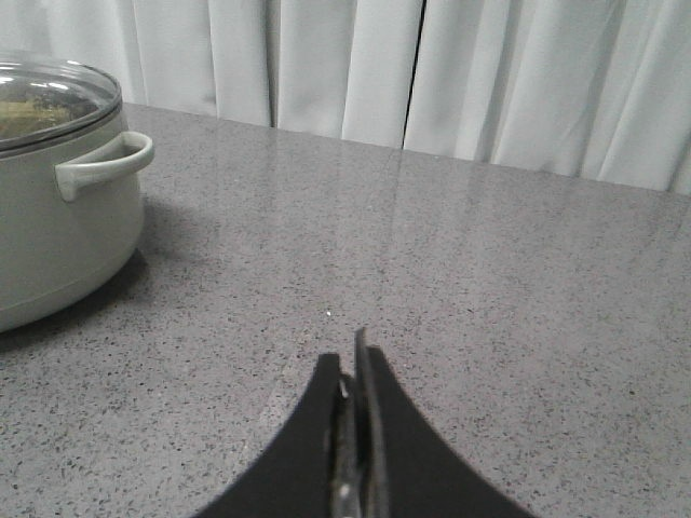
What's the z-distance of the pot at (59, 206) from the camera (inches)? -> 13.5 inches.
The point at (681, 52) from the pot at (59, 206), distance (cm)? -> 66.7 centimeters.
